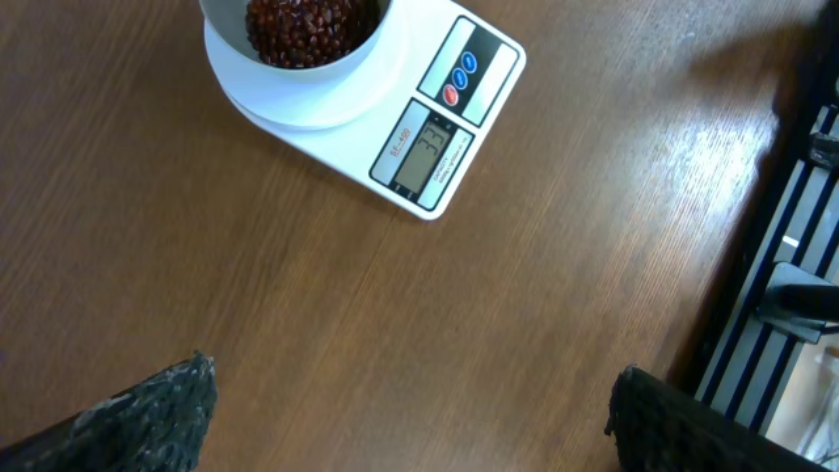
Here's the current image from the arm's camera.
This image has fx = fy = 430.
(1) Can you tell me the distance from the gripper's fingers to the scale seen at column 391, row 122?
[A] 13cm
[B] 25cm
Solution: [B] 25cm
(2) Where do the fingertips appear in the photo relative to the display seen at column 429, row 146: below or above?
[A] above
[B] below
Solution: [B] below
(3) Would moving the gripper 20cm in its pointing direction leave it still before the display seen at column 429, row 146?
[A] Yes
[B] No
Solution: [A] Yes
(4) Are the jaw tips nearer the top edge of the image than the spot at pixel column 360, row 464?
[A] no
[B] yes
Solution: [B] yes
